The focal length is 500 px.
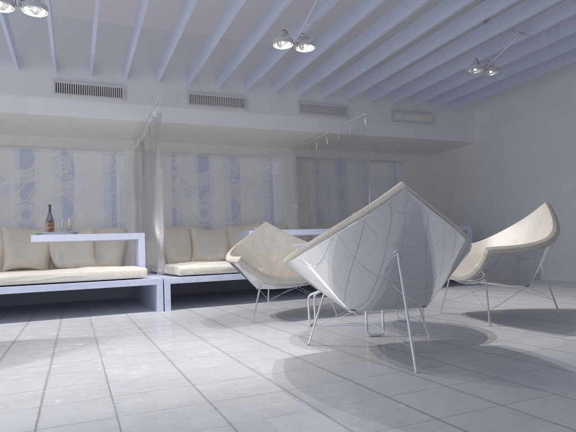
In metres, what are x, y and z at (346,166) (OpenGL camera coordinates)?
(0.68, 0.58, -5.82)

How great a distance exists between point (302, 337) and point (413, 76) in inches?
158

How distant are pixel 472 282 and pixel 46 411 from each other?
2.55 meters

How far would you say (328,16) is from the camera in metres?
5.53

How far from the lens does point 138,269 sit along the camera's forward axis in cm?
444

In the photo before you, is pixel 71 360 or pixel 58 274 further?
pixel 58 274

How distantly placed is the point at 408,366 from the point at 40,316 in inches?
145

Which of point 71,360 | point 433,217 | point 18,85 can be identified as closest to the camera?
point 433,217

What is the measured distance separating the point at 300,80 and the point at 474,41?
2.20 m

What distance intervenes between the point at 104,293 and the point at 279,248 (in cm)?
304

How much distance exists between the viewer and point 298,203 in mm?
7086

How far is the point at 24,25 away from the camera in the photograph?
203 inches

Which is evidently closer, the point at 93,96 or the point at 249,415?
the point at 249,415

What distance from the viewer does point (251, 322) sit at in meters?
3.51

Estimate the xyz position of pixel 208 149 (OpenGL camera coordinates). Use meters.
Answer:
(-1.08, 0.91, -6.84)

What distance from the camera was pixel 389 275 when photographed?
217 centimetres

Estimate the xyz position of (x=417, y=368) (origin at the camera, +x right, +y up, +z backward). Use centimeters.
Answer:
(50, -59, -195)

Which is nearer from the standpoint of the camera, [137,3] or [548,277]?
[137,3]

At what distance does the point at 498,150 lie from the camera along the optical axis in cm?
705

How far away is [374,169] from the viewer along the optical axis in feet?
26.6

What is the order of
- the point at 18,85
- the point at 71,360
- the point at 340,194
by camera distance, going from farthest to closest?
the point at 340,194 > the point at 18,85 > the point at 71,360

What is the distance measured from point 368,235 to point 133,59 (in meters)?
4.42

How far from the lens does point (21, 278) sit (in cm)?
407
